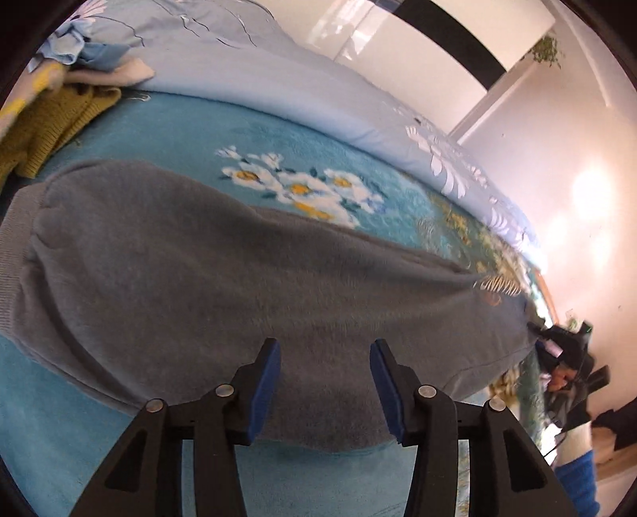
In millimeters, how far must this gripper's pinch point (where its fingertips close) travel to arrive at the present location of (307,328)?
36

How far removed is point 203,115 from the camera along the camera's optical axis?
0.876 ft

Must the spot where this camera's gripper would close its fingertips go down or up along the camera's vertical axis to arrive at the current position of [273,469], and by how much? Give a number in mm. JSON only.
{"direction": "down", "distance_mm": 85}

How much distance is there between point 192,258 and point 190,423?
0.361 ft

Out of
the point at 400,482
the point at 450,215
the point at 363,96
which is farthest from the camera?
the point at 363,96

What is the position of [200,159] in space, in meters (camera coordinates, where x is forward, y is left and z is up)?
(0.226, 0.138, 0.136)

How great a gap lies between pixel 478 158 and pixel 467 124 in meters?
0.61

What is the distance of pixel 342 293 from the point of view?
193mm

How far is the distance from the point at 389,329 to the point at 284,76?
483 mm

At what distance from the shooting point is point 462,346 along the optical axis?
0.764 feet

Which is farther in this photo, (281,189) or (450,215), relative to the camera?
(450,215)

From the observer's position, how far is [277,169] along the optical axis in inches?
10.86

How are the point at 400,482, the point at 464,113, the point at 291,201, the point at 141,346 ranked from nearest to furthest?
the point at 141,346, the point at 400,482, the point at 291,201, the point at 464,113

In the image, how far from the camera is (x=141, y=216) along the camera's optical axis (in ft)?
0.42

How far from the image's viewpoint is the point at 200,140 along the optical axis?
240mm

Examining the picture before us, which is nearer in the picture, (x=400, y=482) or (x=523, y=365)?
(x=400, y=482)

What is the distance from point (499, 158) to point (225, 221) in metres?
3.15

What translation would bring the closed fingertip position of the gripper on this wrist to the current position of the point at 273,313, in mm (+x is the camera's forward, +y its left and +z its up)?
(29, 33, 13)

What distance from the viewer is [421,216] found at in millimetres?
383

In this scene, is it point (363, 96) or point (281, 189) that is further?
point (363, 96)

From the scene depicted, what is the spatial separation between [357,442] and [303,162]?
32.2 centimetres

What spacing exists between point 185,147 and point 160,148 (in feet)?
0.10

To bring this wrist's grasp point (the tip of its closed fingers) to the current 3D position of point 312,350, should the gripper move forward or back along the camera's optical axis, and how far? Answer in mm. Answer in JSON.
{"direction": "forward", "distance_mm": 28}

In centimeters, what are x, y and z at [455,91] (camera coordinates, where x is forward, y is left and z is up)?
(115.9, -94.5, 135.4)

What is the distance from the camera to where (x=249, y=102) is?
1.020ft

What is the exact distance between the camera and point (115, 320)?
102mm

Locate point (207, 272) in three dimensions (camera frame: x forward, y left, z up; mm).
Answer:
(146, 74, 5)
